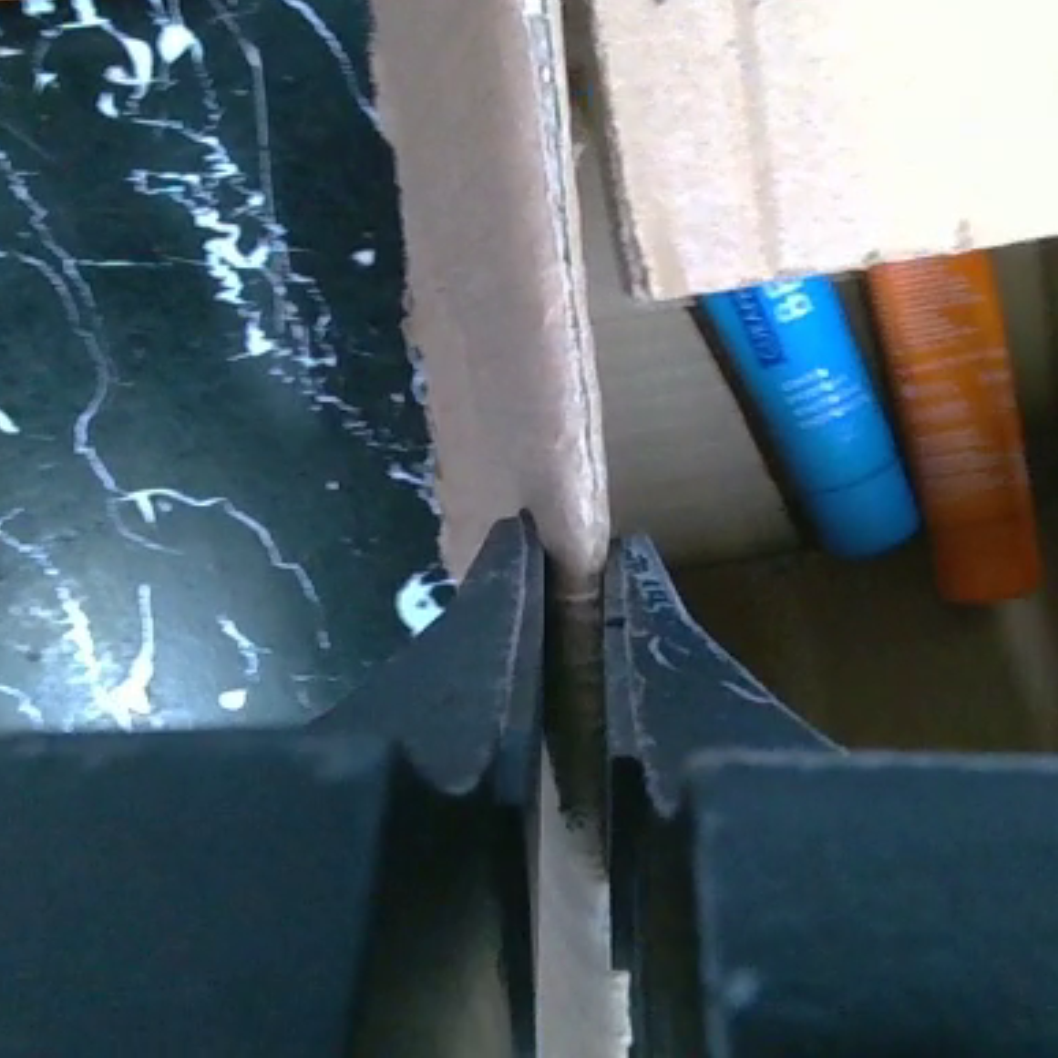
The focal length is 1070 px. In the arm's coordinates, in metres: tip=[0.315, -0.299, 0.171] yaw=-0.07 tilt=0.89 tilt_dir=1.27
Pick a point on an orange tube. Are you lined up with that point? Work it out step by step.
Orange tube: at (936, 307)
Spot straight below the gripper: (432, 476)
Error right in the image ~ 0.126 m
Error up in the image ~ 0.048 m
Image right, in the arm's axes = (cos(yaw), sin(yaw)) = (cos(-0.07), sin(-0.07)) = (0.998, -0.070)
Image up, in the arm's axes = (-sin(yaw), cos(yaw)) = (0.070, 0.998)
Move = error right * image right + error up * image up = 0.126 * (0.998, -0.070) + 0.048 * (0.070, 0.998) = (0.129, 0.039) m
Target = tip + move = (0.315, -0.299) + (0.129, 0.039) = (0.444, -0.260) m
Distance to move = sqrt(0.129**2 + 0.039**2) = 0.135 m
Lined up (within 0.02 m)? 0.135 >= 0.02, so no
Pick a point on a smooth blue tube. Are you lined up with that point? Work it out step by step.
Smooth blue tube: at (785, 334)
Spot straight below the gripper: (432, 476)
Error right in the image ~ 0.086 m
Error up in the image ~ 0.040 m
Image right, in the arm's axes = (cos(yaw), sin(yaw)) = (cos(-0.07), sin(-0.07)) = (0.998, -0.070)
Image up, in the arm's axes = (-sin(yaw), cos(yaw)) = (0.070, 0.998)
Move = error right * image right + error up * image up = 0.086 * (0.998, -0.070) + 0.040 * (0.070, 0.998) = (0.089, 0.034) m
Target = tip + move = (0.315, -0.299) + (0.089, 0.034) = (0.404, -0.265) m
Distance to move = sqrt(0.089**2 + 0.034**2) = 0.095 m
Lined up (within 0.02 m)? 0.095 >= 0.02, so no
